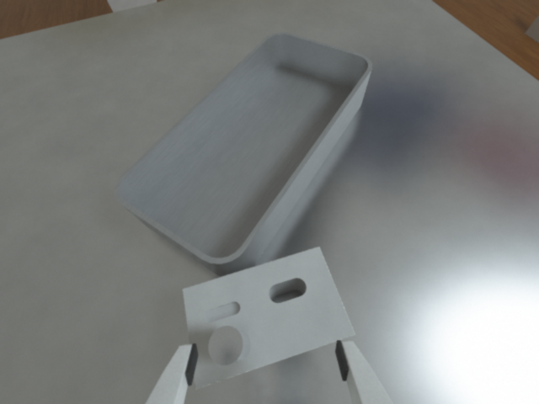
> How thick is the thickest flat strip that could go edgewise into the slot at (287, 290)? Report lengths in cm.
1.5 cm
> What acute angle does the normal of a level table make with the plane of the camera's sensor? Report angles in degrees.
61°
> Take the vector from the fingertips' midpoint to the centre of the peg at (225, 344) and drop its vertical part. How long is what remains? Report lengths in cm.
2.8 cm
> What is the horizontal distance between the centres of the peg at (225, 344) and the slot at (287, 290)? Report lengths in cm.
5.5 cm
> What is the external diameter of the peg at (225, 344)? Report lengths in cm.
2.2 cm
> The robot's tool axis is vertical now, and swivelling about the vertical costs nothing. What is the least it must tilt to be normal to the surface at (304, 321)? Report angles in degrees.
0°
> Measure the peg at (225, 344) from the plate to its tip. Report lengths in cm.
3.7 cm
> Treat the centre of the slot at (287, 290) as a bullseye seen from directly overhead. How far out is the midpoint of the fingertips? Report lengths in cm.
4.2 cm
